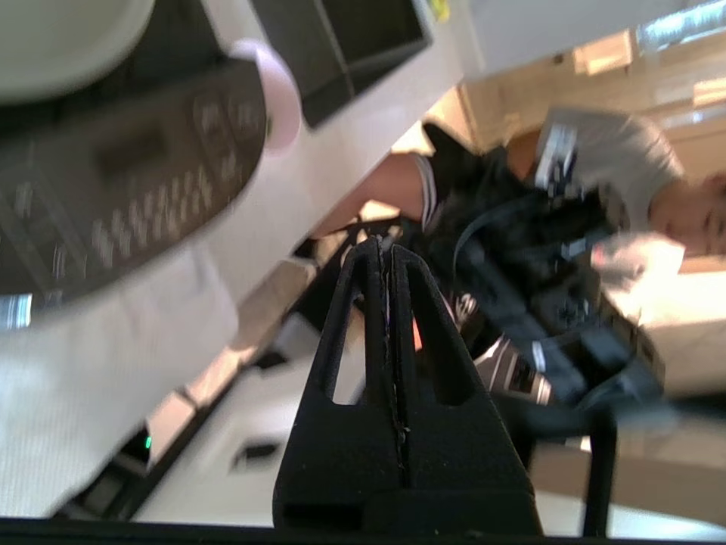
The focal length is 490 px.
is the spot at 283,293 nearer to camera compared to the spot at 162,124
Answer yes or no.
no
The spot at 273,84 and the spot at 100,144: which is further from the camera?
the spot at 273,84
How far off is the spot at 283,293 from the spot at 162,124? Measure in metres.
0.364 m
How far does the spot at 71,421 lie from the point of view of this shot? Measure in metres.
0.382 m
